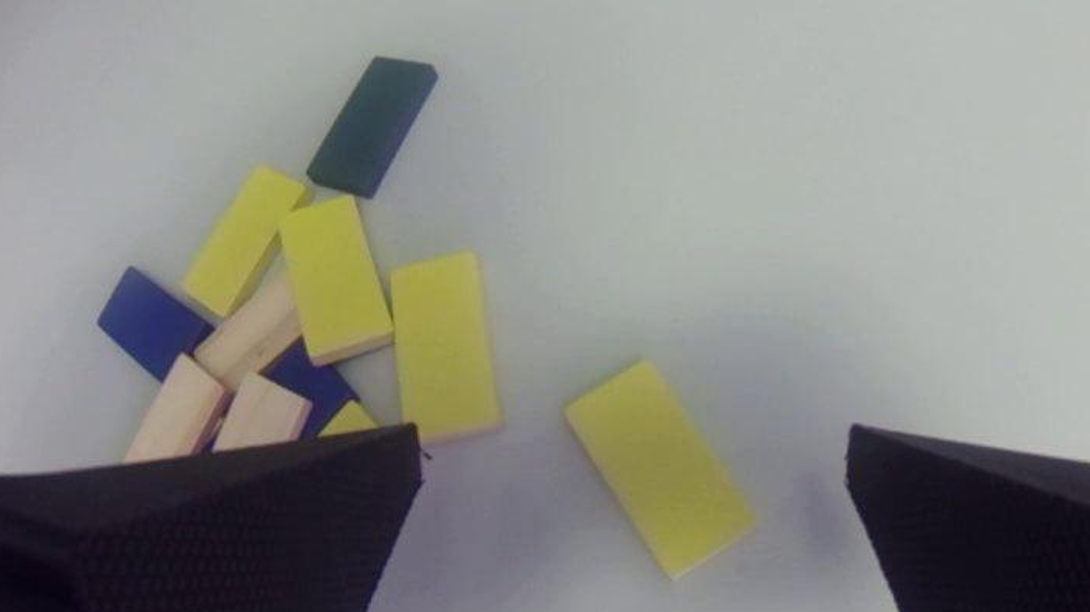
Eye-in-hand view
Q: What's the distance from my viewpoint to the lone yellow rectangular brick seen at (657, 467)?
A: 137 mm
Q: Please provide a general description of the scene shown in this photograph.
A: Several rectangular blocks in various colours rest on a pale, plain surface, most of them clustered towards the left. Two dark, textured gripper fingers extend into view from the lower left and lower right. Much of the right side of the surface is empty.
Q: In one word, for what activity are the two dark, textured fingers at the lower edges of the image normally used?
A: Gripping
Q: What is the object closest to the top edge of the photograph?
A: A dark green rectangular block
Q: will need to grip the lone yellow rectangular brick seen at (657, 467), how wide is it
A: 22 mm
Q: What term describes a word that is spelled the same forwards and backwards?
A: Such a word is called a palindrome.
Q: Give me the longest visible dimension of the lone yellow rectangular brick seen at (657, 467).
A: 42 mm
